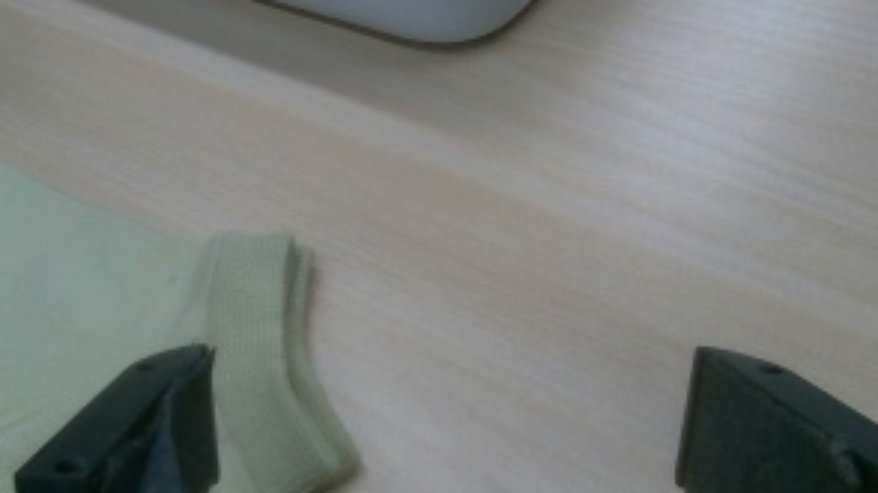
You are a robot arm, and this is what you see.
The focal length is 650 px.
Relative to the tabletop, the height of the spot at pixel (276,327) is 0 mm.
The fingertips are 39 mm off the tabletop.
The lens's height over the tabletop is 137 mm.
